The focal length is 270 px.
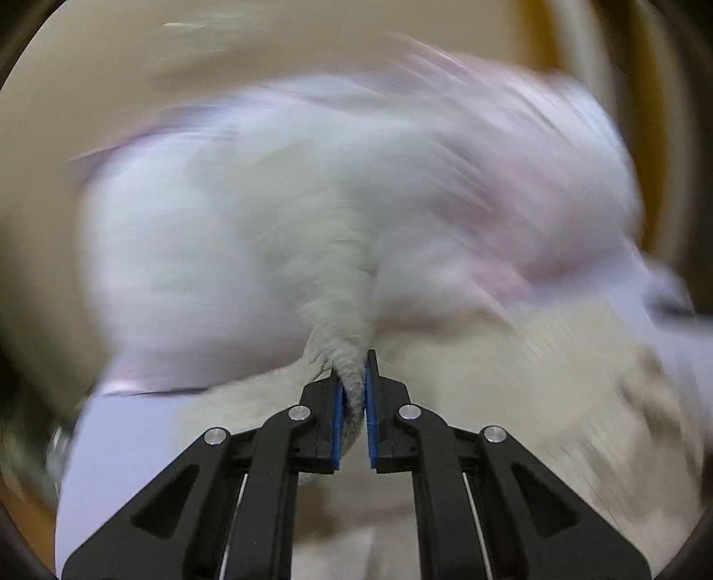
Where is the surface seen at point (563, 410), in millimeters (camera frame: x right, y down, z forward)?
(203, 109, 193)

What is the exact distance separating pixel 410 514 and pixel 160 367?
312 millimetres

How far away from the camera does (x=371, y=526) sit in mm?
156

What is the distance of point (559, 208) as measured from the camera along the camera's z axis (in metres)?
0.316

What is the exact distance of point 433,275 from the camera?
320 millimetres

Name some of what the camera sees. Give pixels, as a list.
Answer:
- sweater (348,312)

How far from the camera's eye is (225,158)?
0.244 meters

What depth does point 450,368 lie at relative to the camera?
0.274 metres

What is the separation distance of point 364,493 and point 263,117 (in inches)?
14.89

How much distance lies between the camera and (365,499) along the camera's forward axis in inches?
6.92

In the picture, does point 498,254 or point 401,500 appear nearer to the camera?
point 401,500

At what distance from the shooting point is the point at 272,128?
0.819 feet

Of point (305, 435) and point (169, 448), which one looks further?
point (169, 448)

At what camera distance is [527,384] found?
233mm

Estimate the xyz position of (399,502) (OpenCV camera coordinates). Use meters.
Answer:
(0.035, 0.159, 0.169)

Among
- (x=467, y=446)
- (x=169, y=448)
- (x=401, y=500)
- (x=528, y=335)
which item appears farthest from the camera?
(x=528, y=335)

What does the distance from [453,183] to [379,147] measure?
0.343 feet

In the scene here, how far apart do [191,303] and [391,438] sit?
0.257 meters
